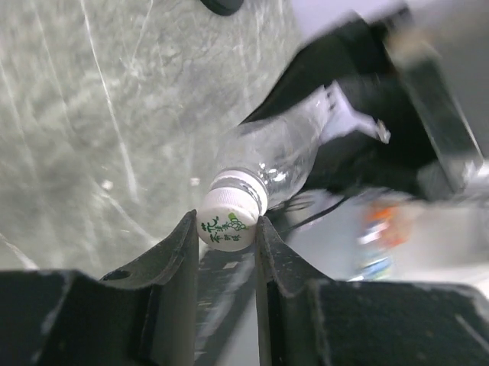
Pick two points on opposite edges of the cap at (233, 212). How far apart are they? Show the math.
Actual span ≈ 2.6 cm
Opposite edges: (203, 199), (256, 222)
Apparent span = √((256 - 203)² + (222 - 199)²) = 58 px
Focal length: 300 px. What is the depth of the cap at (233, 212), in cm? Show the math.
Distance = focal length × actual span / apparent span = 300 × 2.6 / 58 = 13.4 cm
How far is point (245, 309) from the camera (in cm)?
3.2
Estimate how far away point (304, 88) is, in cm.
15.3
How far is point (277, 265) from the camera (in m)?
0.084
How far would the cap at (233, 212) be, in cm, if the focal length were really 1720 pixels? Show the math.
Distance = focal length × actual span / apparent span = 1720 × 2.6 / 58 = 77.1 cm
